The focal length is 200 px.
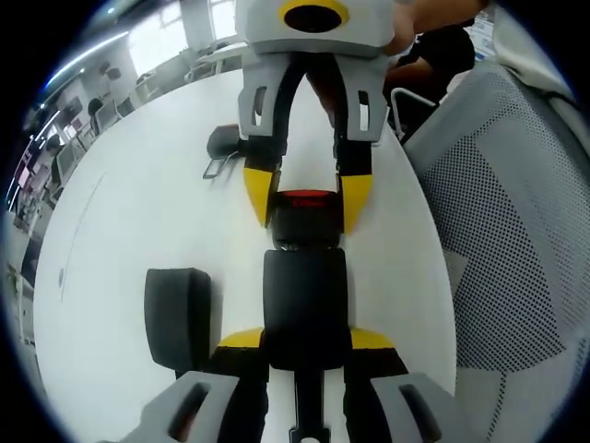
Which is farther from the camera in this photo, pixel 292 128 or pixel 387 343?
pixel 292 128

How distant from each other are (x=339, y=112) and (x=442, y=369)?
209mm

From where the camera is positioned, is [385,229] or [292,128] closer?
[385,229]

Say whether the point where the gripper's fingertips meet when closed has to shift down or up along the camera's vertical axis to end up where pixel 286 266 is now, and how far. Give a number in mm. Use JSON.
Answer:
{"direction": "up", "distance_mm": 42}

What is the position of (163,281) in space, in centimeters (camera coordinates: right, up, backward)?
(-9.5, -3.1, -10.6)

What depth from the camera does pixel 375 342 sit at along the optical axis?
81mm

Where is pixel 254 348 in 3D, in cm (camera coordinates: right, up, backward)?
(-2.3, -5.3, -7.9)

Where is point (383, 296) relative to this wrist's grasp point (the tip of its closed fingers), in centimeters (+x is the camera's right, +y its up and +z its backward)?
(5.6, 1.3, -1.7)

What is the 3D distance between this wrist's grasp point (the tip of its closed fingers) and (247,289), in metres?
0.05

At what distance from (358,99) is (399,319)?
15.3cm

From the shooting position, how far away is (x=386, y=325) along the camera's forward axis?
4.82 inches

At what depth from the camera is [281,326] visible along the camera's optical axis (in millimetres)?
96

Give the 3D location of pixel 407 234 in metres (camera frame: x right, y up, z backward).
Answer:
(0.092, 0.001, -0.156)

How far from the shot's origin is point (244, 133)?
114mm

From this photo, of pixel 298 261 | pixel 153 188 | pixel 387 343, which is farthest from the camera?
pixel 153 188

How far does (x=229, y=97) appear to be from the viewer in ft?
0.98

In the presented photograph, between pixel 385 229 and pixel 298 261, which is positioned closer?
pixel 298 261

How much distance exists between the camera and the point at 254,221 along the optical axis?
0.531 ft

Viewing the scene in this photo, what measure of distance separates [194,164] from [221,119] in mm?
110

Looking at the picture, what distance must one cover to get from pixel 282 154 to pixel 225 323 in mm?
126

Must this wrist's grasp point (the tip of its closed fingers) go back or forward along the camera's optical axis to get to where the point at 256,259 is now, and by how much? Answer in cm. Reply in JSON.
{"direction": "forward", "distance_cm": 3.1}

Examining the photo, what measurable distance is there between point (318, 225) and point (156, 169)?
244 millimetres

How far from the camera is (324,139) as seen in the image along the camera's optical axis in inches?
8.44

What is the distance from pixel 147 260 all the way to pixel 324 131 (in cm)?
25.0

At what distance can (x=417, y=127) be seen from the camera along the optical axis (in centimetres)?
19.5

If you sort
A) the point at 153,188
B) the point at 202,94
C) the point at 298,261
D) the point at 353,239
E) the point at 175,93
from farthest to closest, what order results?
1. the point at 175,93
2. the point at 202,94
3. the point at 153,188
4. the point at 353,239
5. the point at 298,261

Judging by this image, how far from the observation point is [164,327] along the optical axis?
0.09 meters
